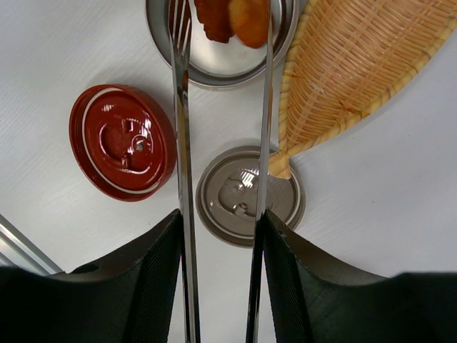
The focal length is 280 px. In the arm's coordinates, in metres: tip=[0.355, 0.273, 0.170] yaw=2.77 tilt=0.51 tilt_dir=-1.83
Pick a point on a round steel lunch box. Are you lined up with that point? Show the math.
Round steel lunch box: pixel (214, 75)
Spot straight below the gripper: (232, 140)
Error right in the image ≈ -0.017 m
Error up in the image ≈ 0.064 m
Image right, in the arm's axes = (cos(yaw), sin(yaw)) = (cos(2.77), sin(2.77)) = (-0.932, 0.363)
Image up, in the arm's axes = (-sin(yaw), cos(yaw)) = (-0.363, -0.932)
Move = error right × image right + error up × image up = -0.017 × (-0.932, 0.363) + 0.064 × (-0.363, -0.932) = (-0.007, -0.066) m
Target = tip + move = (0.355, 0.273) + (-0.007, -0.066) = (0.348, 0.207) m
Length of the move = √((-0.007)² + (-0.066)²) = 0.066 m
Lined up (within 0.02 m)? 0.066 ≥ 0.02, so no
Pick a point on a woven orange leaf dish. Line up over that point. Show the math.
Woven orange leaf dish: pixel (357, 64)
Spot straight below the gripper: (232, 140)
Error right in the image ≈ 0.110 m
Error up in the image ≈ 0.075 m
Image right, in the arm's axes = (cos(yaw), sin(yaw)) = (cos(2.77), sin(2.77)) = (-0.932, 0.363)
Image up, in the arm's axes = (-sin(yaw), cos(yaw)) = (-0.363, -0.932)
Move = error right × image right + error up × image up = 0.110 × (-0.932, 0.363) + 0.075 × (-0.363, -0.932) = (-0.130, -0.030) m
Target = tip + move = (0.355, 0.273) + (-0.130, -0.030) = (0.225, 0.243) m
Length of the move = √((-0.130)² + (-0.030)²) = 0.133 m
Already lined up (within 0.02 m)? 0.133 ≥ 0.02, so no
